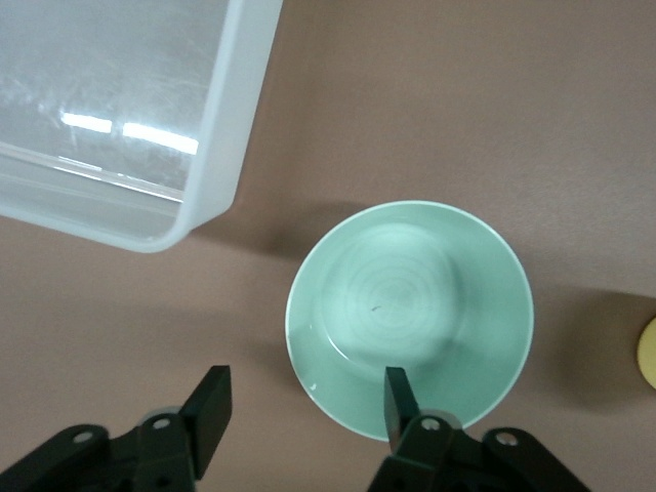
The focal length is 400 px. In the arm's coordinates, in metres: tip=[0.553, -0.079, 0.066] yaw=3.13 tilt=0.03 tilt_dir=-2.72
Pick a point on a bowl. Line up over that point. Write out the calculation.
Bowl: pixel (413, 286)
Where the gripper would land: (308, 373)
Offset right in the image ≈ 0.061 m
Offset up in the image ≈ 0.035 m
Image right, in the arm's axes = (cos(yaw), sin(yaw)) = (cos(3.13), sin(3.13)) = (-1.000, 0.012)
Image up, in the arm's axes = (-sin(yaw), cos(yaw)) = (-0.012, -1.000)
Move = offset right * image right + offset up * image up = 0.061 * (-1.000, 0.012) + 0.035 * (-0.012, -1.000) = (-0.061, -0.034) m
Goal = tip + move = (0.553, -0.079) + (-0.061, -0.034) = (0.492, -0.113) m
Length of the move = sqrt((-0.061)^2 + (-0.034)^2) = 0.070 m
Lined up already (within 0.02 m)? 0.070 >= 0.02, so no
